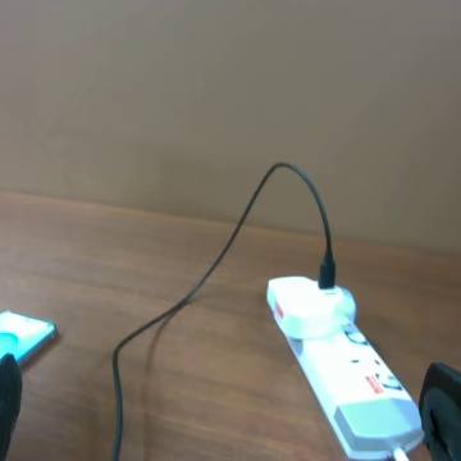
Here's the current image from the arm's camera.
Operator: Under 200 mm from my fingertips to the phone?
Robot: nope
